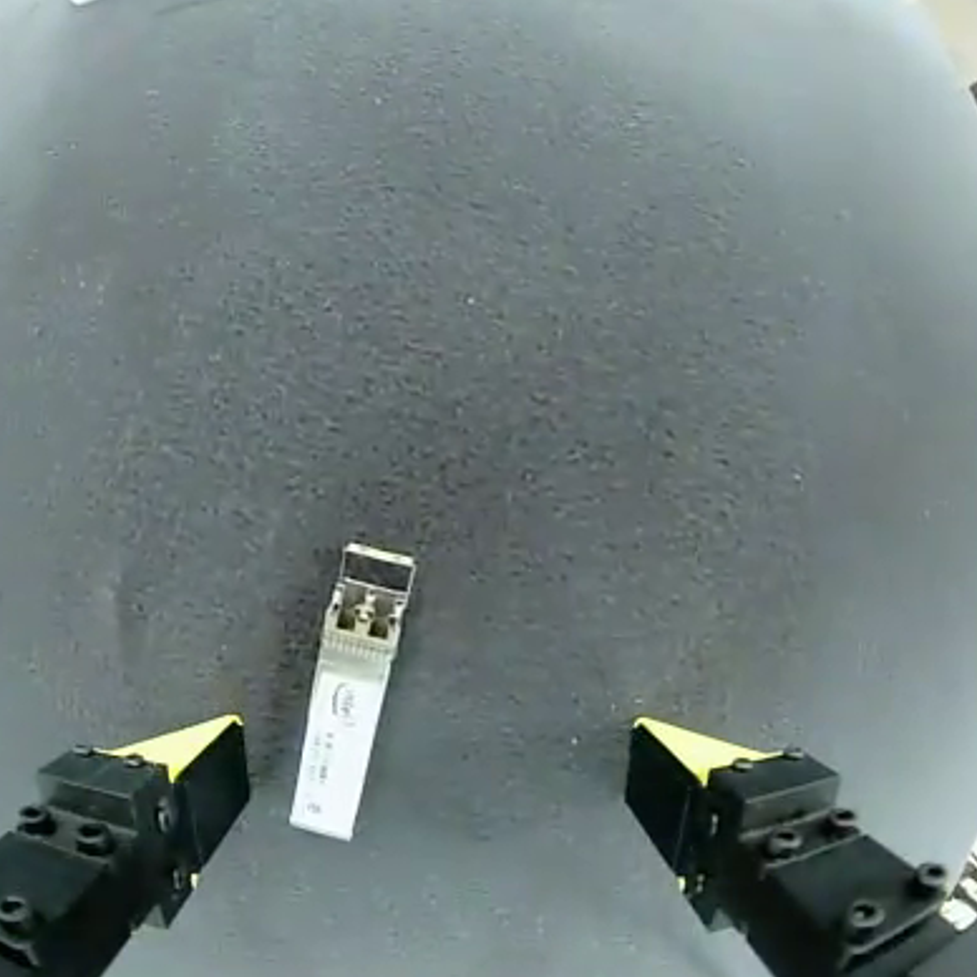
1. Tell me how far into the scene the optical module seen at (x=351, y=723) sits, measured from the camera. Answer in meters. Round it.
0.10 m.
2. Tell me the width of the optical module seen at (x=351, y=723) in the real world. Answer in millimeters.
14 mm.
